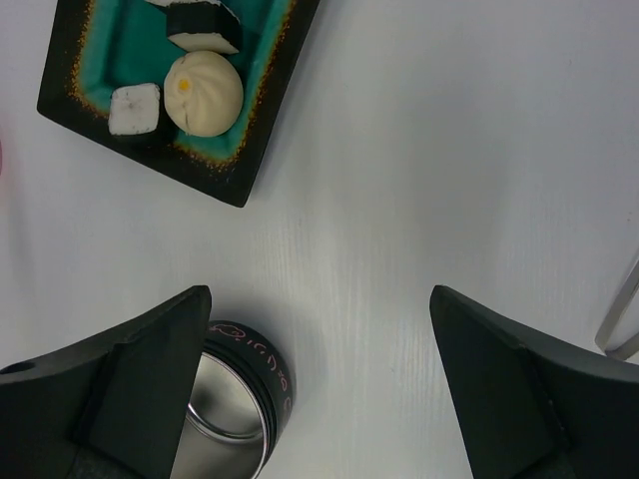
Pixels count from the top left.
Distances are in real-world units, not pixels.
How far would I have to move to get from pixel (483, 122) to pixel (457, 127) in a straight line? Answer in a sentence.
Taking depth into account, pixel (483, 122) and pixel (457, 127) are 1.7 cm apart.
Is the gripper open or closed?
The gripper is open.
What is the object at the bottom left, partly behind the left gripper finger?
A dark cup with a metal inside
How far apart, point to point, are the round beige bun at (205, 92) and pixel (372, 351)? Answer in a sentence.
The distance of the round beige bun at (205, 92) from pixel (372, 351) is about 22.3 cm.
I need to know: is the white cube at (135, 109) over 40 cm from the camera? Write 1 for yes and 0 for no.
0
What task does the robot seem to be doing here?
Possibly handling food or tableware
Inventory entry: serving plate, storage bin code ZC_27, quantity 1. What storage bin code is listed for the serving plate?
ZC_27
